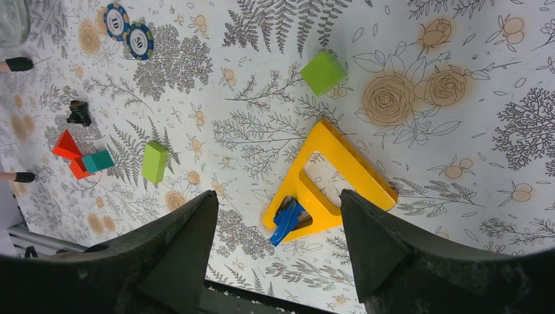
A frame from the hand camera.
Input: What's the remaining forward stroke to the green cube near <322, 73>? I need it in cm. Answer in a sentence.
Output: Depth-wise, along the approach, the green cube near <322, 73> lies in front of the fingers by 11 cm.
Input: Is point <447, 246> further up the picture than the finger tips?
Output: No.
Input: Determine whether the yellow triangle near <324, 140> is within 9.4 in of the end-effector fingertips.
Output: yes
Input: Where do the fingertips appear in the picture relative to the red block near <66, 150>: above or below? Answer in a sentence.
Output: In the picture, the fingertips are below the red block near <66, 150>.
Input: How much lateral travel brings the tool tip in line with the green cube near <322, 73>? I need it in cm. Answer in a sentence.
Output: Seen from the wrist camera, the green cube near <322, 73> is offset from the fingertips by 3 cm to the right.
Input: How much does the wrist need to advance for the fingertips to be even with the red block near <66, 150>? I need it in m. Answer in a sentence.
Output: The gripper's remaining advance to be level with the red block near <66, 150> is 0.20 m.
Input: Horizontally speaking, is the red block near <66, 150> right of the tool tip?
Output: no
